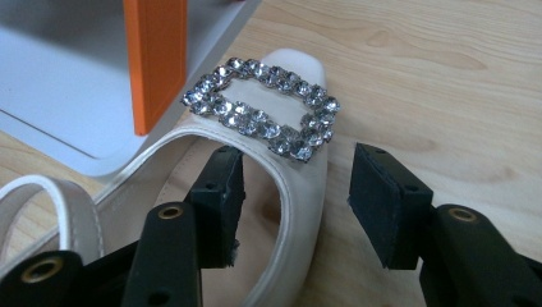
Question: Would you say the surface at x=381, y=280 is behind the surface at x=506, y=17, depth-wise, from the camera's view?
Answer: no

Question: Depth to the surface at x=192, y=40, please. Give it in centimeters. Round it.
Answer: 17 centimetres

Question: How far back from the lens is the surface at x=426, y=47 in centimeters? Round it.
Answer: 16 centimetres

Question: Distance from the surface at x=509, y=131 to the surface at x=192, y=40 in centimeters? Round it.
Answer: 18 centimetres

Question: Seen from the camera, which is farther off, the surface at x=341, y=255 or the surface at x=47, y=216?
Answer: the surface at x=47, y=216

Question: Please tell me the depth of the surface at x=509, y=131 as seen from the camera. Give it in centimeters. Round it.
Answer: 13 centimetres

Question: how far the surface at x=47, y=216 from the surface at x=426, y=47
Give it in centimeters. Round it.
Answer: 23 centimetres

